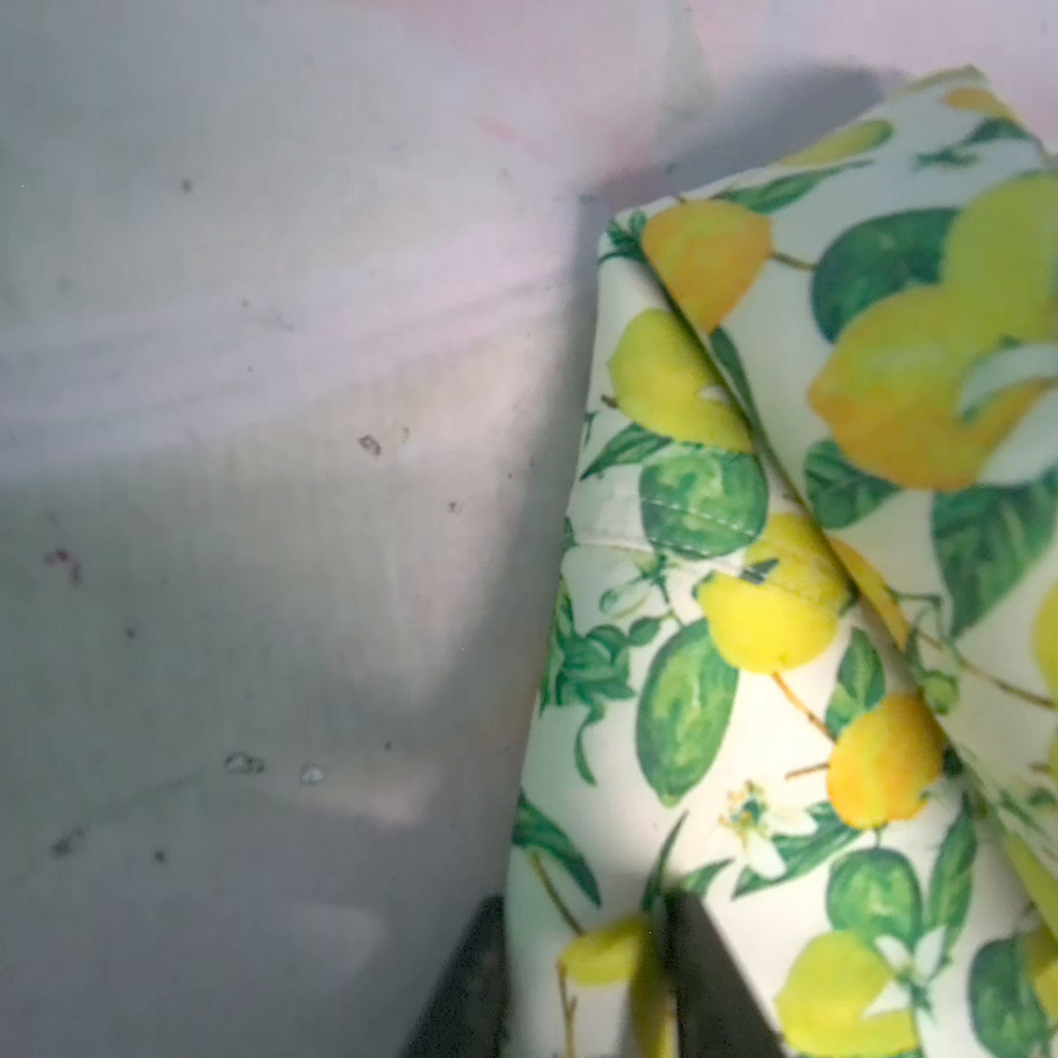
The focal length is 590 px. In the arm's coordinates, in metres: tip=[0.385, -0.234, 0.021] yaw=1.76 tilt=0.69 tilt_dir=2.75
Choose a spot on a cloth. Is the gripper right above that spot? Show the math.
Cloth: at (894, 713)
Spot straight below the gripper: (581, 920)
Gap right in the picture ≈ 0.043 m
Gap up in the picture ≈ 0.031 m
Picture right, in the arm's axes = (cos(yaw), sin(yaw)) = (cos(1.76), sin(1.76)) = (-0.188, 0.982)
Picture up, in the arm's axes = (-sin(yaw), cos(yaw)) = (-0.982, -0.188)
Move = gap right × picture right + gap up × picture up = 0.043 × (-0.188, 0.982) + 0.031 × (-0.982, -0.188) = (-0.039, 0.036) m
Goal = tip + move = (0.385, -0.234) + (-0.039, 0.036) = (0.346, -0.198) m
Distance to move = √((-0.039)² + 0.036²) = 0.053 m
Lined up (within 0.02 m)? 0.053 ≥ 0.02, so no
